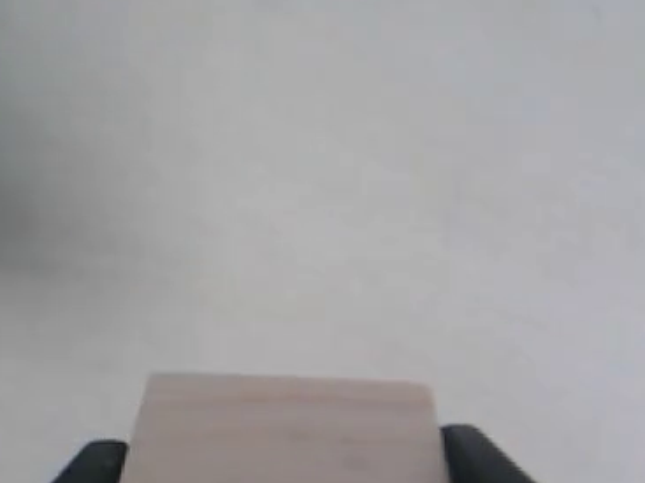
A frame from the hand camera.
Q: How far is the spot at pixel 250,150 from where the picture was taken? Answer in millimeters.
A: Roughly 171 millimeters
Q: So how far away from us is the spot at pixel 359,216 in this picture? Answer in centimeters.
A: Roughly 17.6 centimeters
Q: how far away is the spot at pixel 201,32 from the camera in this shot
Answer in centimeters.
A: Roughly 16.4 centimeters
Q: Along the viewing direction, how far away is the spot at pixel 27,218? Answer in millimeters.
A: Roughly 175 millimeters
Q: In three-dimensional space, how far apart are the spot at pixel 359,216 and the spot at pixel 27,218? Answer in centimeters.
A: Roughly 6.8 centimeters
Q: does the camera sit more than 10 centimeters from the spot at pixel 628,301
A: Yes
